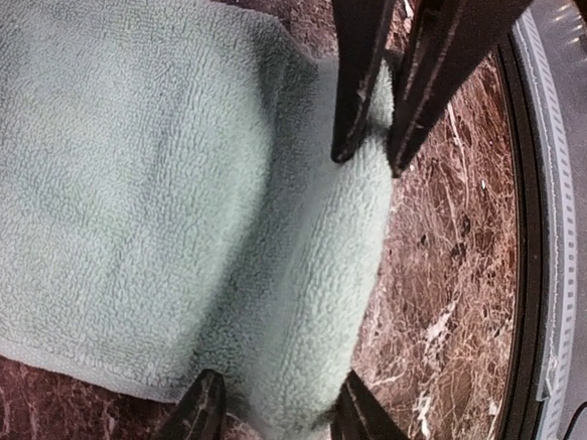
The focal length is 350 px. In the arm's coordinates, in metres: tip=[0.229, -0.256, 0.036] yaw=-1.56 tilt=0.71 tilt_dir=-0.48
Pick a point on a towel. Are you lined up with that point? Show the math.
Towel: at (162, 226)
Where the gripper would land if lowered vertically: (277, 382)
Offset right in the picture ≈ -0.032 m
Offset up in the picture ≈ 0.047 m
Picture right, in the arm's axes = (cos(yaw), sin(yaw)) = (cos(-1.56), sin(-1.56)) = (0.011, -1.000)
Picture up, in the arm's axes = (-sin(yaw), cos(yaw)) = (1.000, 0.011)
Move = offset right × picture right + offset up × picture up = -0.032 × (0.011, -1.000) + 0.047 × (1.000, 0.011) = (0.047, 0.033) m
Goal = tip + move = (0.229, -0.256) + (0.047, 0.033) = (0.276, -0.223) m
Length of the move = √(0.047² + 0.033²) = 0.057 m
Lined up (within 0.02 m)? 0.057 ≥ 0.02, so no
